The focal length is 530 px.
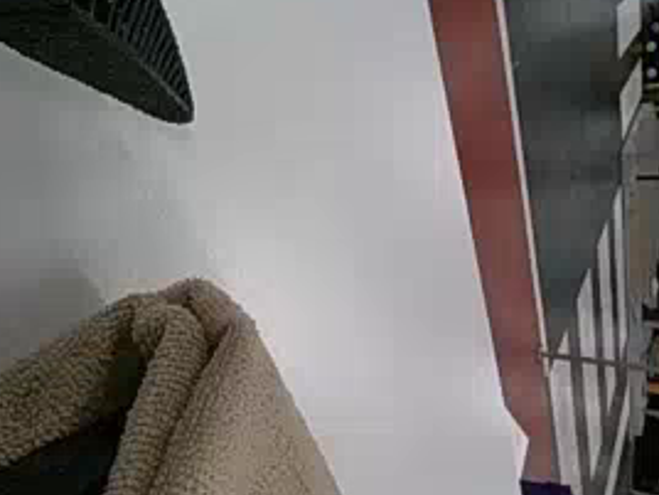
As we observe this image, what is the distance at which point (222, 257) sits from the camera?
224 millimetres

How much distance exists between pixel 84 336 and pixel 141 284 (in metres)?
0.03

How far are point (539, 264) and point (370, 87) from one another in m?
3.28

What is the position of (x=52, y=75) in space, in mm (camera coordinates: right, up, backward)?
(-81, 51, -172)

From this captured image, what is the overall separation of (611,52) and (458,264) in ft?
18.37

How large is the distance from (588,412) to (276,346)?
17.099ft

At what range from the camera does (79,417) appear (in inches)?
6.56

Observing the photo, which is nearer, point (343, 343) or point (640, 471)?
point (343, 343)

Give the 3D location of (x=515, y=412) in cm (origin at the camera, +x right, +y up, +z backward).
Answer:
(112.2, -99.8, -307.5)

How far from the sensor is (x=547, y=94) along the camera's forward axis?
3303 millimetres

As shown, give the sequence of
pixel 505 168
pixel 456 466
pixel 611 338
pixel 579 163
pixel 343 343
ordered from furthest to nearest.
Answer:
1. pixel 611 338
2. pixel 579 163
3. pixel 505 168
4. pixel 456 466
5. pixel 343 343

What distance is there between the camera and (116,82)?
0.18 meters

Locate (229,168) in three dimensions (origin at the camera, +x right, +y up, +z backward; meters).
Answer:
(-0.039, 0.032, -0.225)

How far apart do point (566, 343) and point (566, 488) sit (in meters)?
2.21

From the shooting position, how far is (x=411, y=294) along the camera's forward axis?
0.35 metres

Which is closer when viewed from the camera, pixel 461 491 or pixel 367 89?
pixel 367 89

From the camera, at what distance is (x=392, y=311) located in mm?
327

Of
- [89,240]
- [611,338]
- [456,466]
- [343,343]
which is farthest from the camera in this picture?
[611,338]

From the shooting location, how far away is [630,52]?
576.4 centimetres

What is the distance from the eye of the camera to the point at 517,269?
9.843 feet

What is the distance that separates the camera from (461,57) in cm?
233.6

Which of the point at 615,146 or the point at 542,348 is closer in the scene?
the point at 542,348

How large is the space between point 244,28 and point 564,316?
13.221 feet
